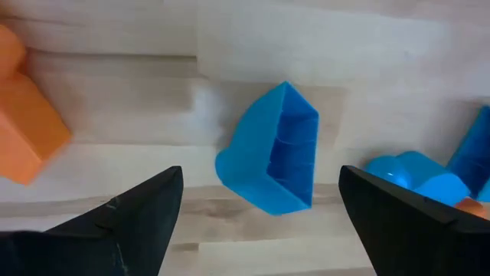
Would the NumPy slice img[:, img.shape[1] // 2:] include the orange block @ (34, 133)?
No.
If you removed whichever of the hollow blue block @ (264, 164) or the orange block @ (34, 133) is further left in the image, which would remain?
The hollow blue block.
Were the blue rounded block @ (409, 169) and the hollow blue block @ (264, 164) swapped, would the camera then see the blue rounded block @ (409, 169) to the left or right of the hollow blue block @ (264, 164)?
Left.
If you set aside whichever of the hollow blue block @ (264, 164) and the blue rounded block @ (409, 169) is farther from the camera, is the blue rounded block @ (409, 169) what remains?
No.
